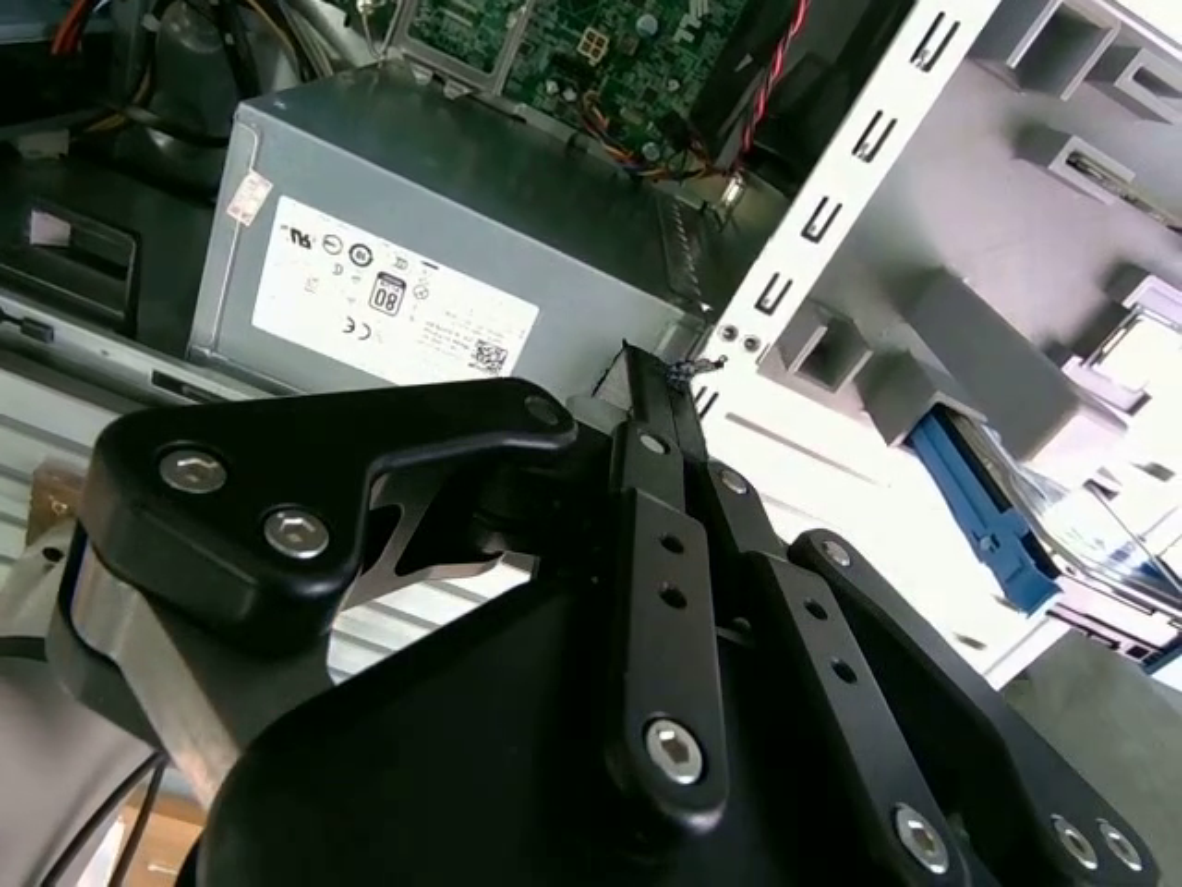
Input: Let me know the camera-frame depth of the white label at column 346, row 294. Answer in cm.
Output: 21.3 cm.
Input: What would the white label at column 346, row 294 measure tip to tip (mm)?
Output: 77 mm.
